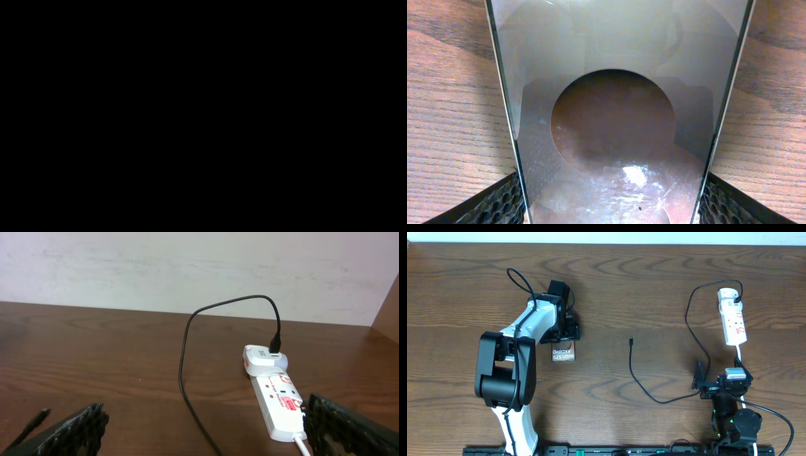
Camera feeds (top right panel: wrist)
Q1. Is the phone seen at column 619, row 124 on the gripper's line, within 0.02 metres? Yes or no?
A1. no

